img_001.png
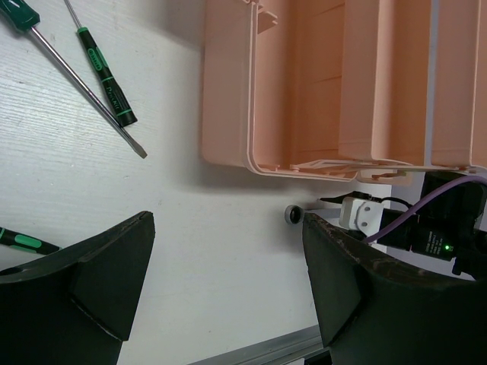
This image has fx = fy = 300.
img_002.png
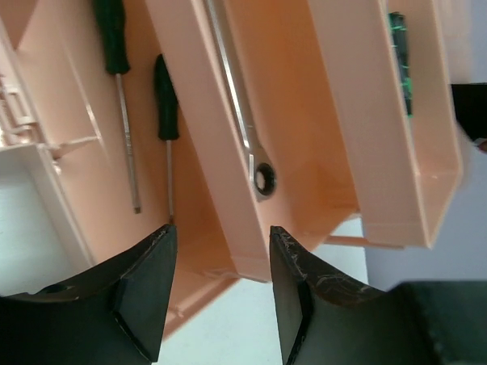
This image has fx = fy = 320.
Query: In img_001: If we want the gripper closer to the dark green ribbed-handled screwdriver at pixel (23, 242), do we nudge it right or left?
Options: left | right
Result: left
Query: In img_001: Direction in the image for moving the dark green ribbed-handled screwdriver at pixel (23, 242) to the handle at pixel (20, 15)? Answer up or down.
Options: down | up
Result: up
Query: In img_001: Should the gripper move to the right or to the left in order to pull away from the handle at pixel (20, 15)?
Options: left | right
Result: right
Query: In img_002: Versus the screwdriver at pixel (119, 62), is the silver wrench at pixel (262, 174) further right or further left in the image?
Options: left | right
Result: right
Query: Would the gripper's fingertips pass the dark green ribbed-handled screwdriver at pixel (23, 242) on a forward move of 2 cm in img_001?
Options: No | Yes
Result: No
